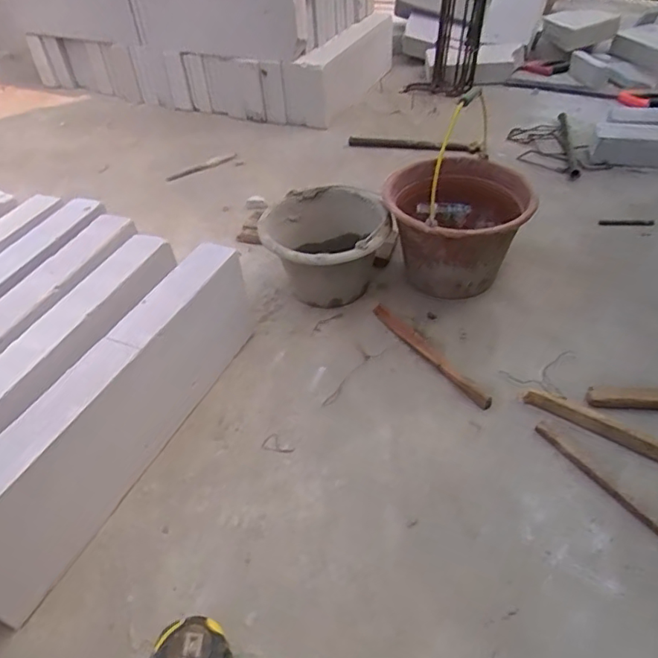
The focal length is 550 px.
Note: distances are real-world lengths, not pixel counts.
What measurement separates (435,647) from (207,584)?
29.9 cm

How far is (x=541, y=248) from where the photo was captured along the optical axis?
112.3cm

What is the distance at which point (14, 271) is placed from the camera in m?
0.989

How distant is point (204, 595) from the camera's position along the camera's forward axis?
717 mm

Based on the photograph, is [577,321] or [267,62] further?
[267,62]

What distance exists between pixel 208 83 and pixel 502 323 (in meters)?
1.347

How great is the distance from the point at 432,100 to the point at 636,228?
83.3 centimetres

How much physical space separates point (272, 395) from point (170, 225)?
0.715 m

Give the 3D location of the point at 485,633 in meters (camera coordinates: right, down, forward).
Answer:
(0.187, 0.364, 0.658)

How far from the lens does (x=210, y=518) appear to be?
2.611ft

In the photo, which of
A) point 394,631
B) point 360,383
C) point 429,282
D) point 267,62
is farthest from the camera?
point 267,62

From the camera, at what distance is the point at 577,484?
77.1 cm

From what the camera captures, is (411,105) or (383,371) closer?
(383,371)

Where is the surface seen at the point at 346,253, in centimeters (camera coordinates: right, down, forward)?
(3.1, -13.2, 96.6)

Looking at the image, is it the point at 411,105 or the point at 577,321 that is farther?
the point at 411,105

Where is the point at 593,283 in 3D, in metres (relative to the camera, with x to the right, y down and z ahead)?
(0.512, -0.087, 1.066)

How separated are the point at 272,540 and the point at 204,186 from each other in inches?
39.93

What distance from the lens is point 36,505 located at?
778mm

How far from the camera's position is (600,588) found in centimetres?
68.1

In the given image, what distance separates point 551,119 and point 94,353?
124.3 centimetres

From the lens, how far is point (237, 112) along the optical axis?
1826 mm

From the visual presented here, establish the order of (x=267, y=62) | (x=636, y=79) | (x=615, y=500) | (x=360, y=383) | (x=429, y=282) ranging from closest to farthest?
(x=615, y=500) → (x=360, y=383) → (x=429, y=282) → (x=636, y=79) → (x=267, y=62)

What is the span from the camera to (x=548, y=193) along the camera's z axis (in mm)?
1250
